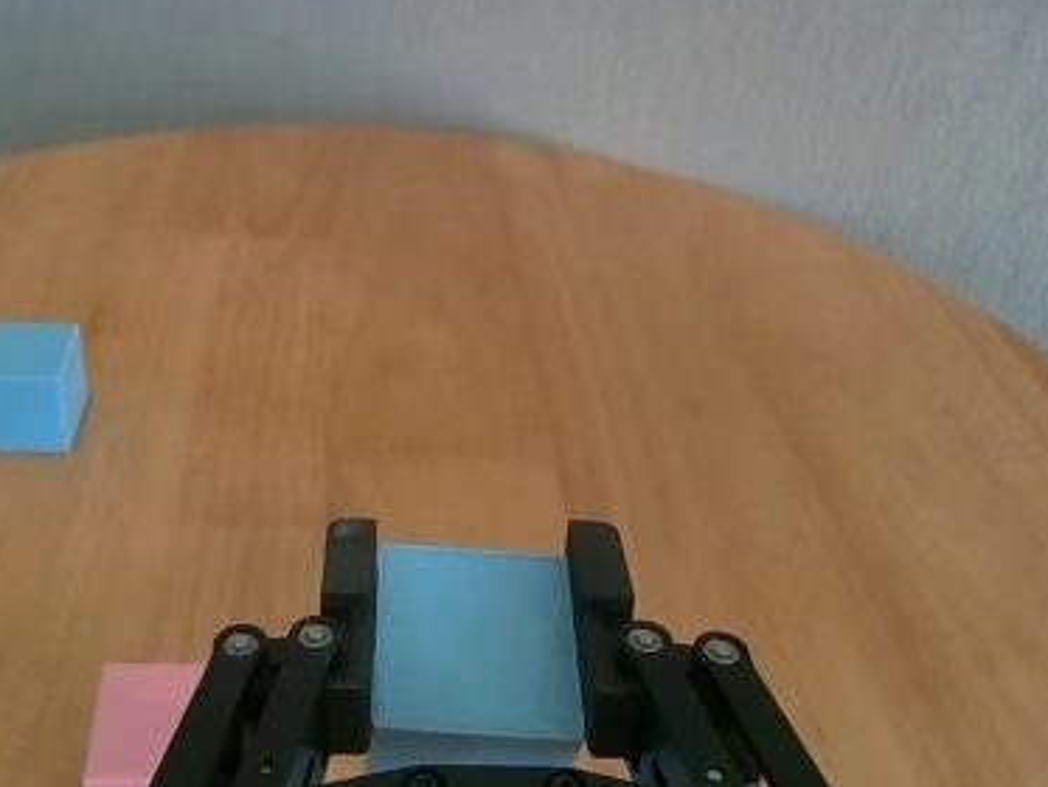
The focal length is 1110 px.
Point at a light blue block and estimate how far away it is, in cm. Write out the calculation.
Location: (26, 392)
Edge pixels: (26, 321), (26, 453)
Apparent size = 453 - 321 = 132 px
Actual size ≈ 4.3 cm
Depth = focal length × actual size / apparent size = 1110 × 4.3 / 132 = 36.2 cm
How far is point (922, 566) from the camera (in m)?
0.338
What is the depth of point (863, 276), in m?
0.478
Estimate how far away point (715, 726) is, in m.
0.127
